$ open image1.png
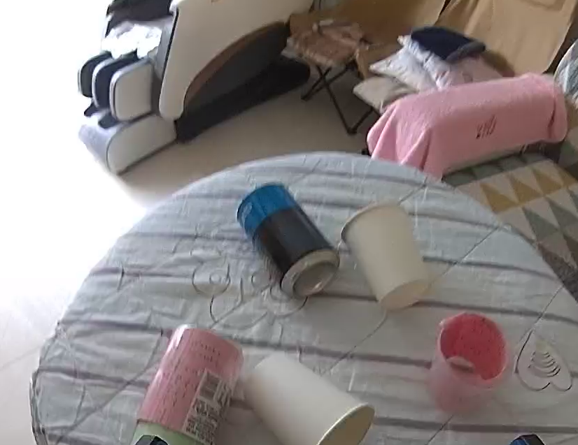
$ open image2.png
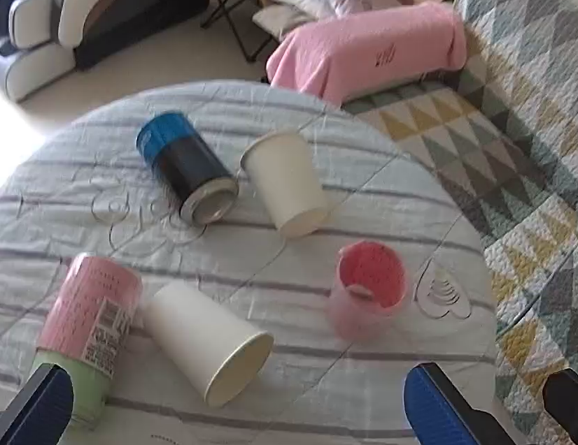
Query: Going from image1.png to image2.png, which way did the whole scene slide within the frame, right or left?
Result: left
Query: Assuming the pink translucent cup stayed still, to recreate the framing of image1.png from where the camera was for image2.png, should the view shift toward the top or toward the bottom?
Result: toward the top
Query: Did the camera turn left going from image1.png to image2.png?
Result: no
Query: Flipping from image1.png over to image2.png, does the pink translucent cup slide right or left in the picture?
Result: left
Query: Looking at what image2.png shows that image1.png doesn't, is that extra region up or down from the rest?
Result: down
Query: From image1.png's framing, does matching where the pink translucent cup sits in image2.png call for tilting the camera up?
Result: no
